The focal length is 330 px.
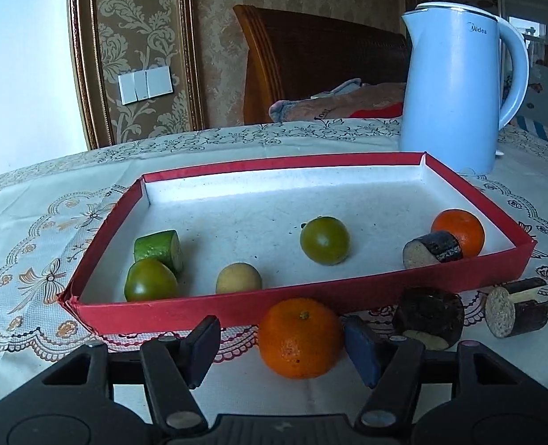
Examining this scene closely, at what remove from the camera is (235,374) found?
0.526 feet

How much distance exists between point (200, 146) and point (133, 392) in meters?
0.434

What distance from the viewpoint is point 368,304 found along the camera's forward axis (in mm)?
186

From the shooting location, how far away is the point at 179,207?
0.326m

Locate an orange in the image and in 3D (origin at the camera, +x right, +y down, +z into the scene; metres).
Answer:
(300, 339), at (0.012, 0.052, 0.142)

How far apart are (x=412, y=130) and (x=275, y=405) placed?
398 mm

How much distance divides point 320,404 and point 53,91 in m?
0.941

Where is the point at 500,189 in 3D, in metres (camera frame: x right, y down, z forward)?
(0.279, -0.045, 0.340)

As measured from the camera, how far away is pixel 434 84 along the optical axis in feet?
1.208

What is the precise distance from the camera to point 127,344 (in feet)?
0.583

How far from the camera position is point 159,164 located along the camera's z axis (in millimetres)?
453

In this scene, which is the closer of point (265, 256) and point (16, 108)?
point (265, 256)

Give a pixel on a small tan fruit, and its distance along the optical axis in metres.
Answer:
[238,278], 0.192 metres

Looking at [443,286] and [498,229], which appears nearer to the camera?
[443,286]

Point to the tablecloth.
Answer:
(20, 232)

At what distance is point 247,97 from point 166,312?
1178mm

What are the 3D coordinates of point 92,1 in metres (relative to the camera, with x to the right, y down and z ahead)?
(-0.492, -0.609, 0.651)

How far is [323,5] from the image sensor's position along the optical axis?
1.470 metres

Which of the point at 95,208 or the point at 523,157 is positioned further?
the point at 523,157

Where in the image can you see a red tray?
(179, 314)

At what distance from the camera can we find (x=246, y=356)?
0.171m
